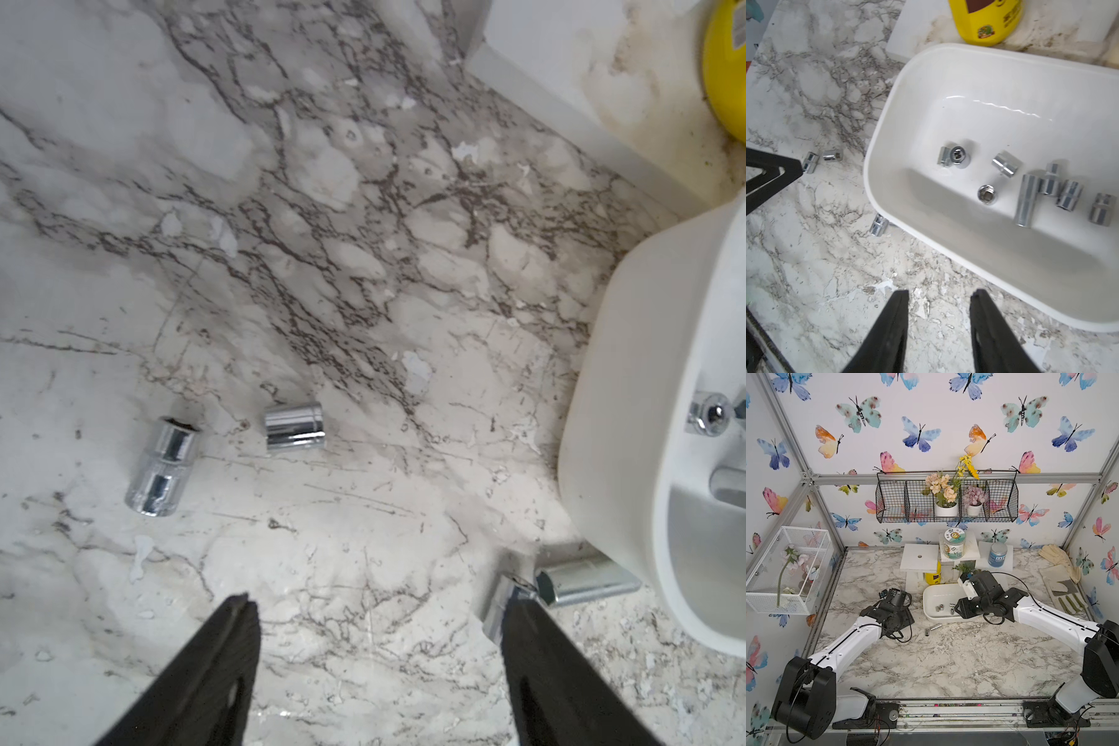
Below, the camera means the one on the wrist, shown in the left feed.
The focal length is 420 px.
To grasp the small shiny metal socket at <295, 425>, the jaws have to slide left.
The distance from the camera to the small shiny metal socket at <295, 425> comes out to 150 millimeters.
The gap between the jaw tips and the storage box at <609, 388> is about 123 millimeters.
